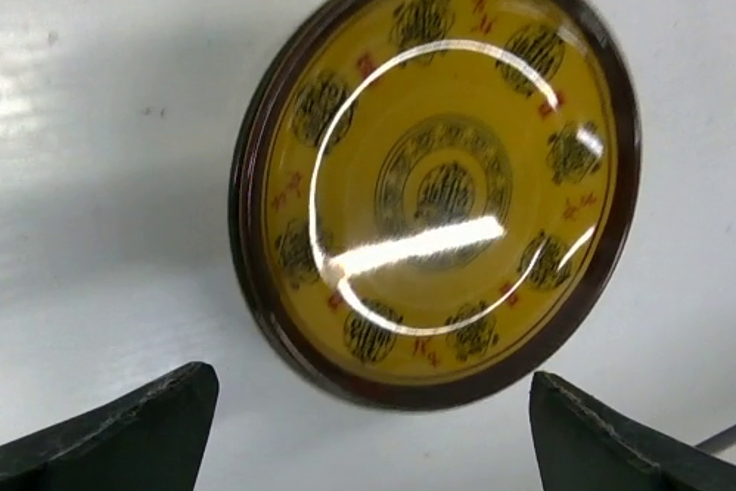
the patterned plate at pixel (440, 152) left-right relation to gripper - Right
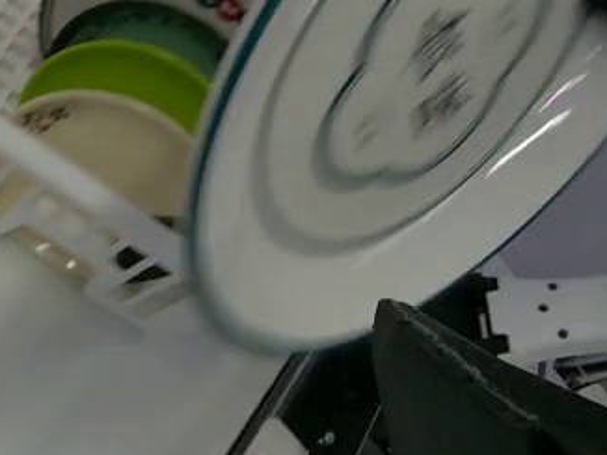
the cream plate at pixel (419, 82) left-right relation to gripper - Right
